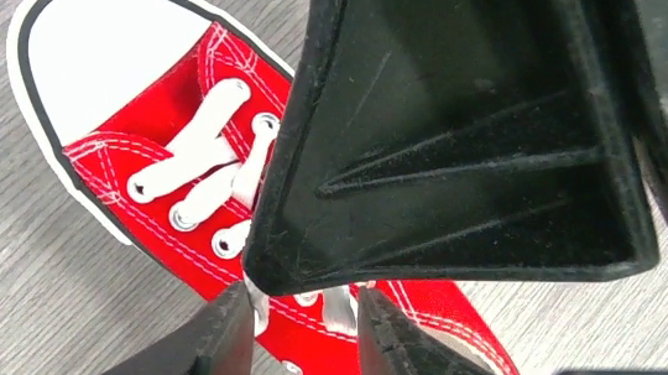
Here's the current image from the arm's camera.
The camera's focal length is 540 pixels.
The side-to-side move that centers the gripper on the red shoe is 5.0cm left.
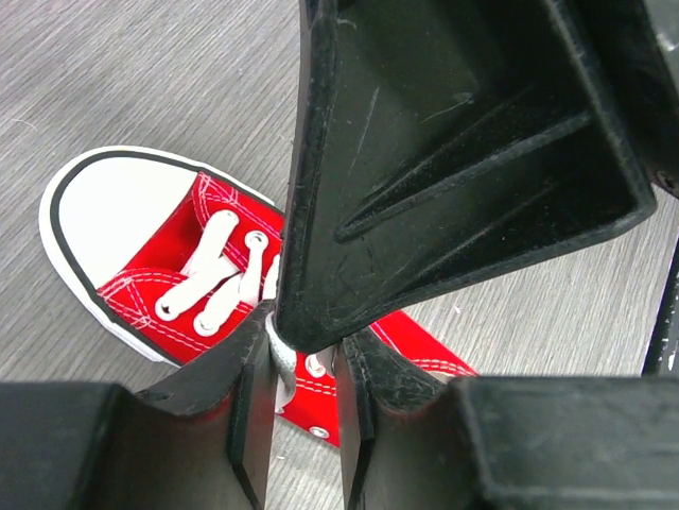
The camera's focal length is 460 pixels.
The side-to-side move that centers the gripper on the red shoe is 5.9cm left.
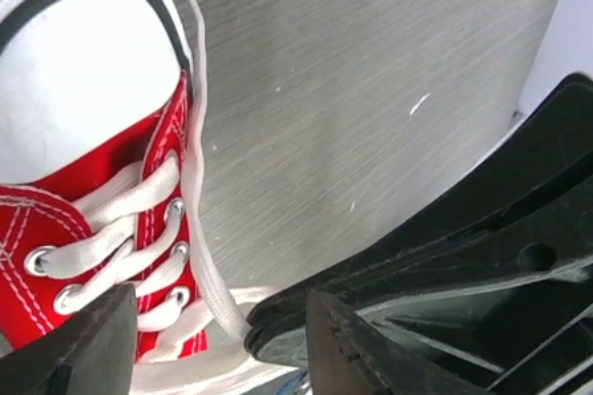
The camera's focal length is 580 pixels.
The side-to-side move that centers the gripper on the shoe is 3.5cm left.
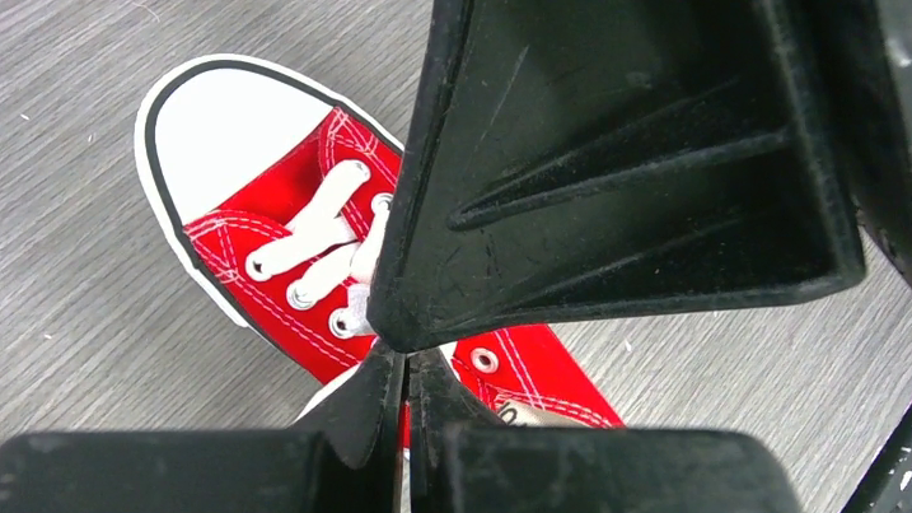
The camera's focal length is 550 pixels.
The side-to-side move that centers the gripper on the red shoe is 4.5cm left.
